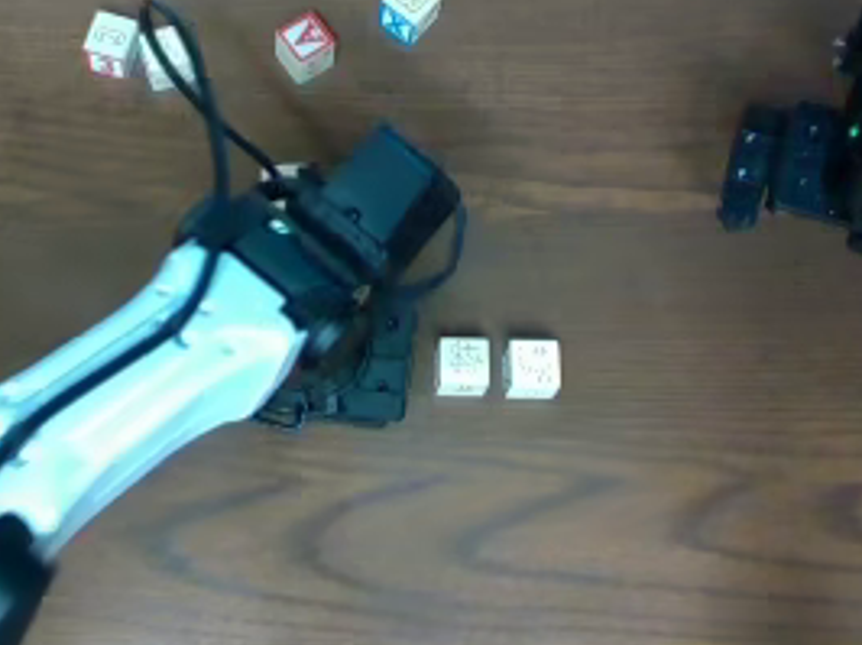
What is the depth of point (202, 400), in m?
0.555
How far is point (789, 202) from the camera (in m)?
0.780
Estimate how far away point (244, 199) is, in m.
0.630
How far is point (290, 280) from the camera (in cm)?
60.3
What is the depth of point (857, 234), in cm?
78.7
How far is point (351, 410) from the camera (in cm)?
77.8
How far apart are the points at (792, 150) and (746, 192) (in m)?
0.034
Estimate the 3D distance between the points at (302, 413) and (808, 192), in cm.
29.1
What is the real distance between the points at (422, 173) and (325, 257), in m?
0.079
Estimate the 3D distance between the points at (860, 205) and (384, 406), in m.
0.267
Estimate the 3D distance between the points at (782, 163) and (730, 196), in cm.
3.4
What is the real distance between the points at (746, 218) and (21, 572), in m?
0.511
